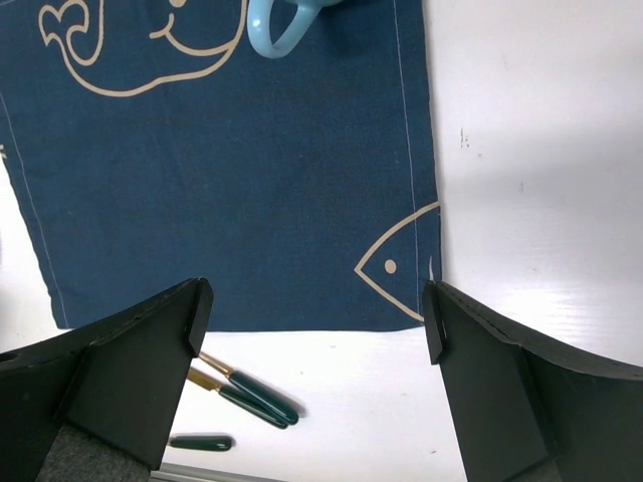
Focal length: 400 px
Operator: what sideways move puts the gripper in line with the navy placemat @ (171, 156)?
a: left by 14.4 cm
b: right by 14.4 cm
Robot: a: left by 14.4 cm
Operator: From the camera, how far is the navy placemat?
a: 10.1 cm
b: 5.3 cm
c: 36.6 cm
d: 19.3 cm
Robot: c: 36.6 cm
